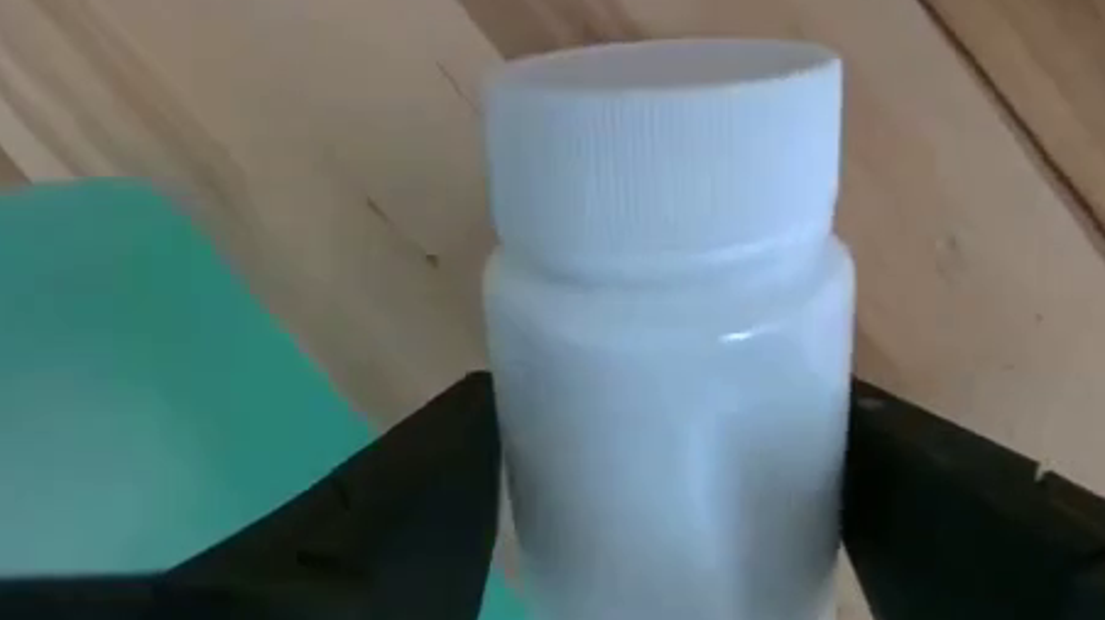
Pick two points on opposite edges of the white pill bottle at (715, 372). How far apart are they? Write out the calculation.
Physical size ≈ 3.9 cm
Endpoints: (493, 372), (848, 372)
Size in pixels = 848 - 493 = 355 px
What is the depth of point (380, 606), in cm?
6.0
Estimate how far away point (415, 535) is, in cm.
6.8
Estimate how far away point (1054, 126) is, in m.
0.086
